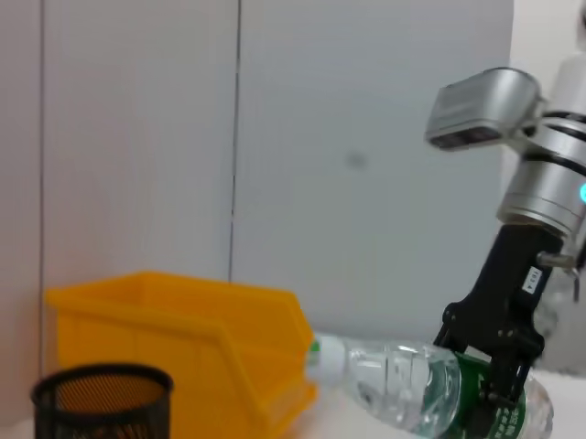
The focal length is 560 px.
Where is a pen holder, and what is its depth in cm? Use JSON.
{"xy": [102, 399], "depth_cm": 37.6}
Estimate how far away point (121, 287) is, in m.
0.58
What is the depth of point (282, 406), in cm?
45.6
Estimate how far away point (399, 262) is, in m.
0.82
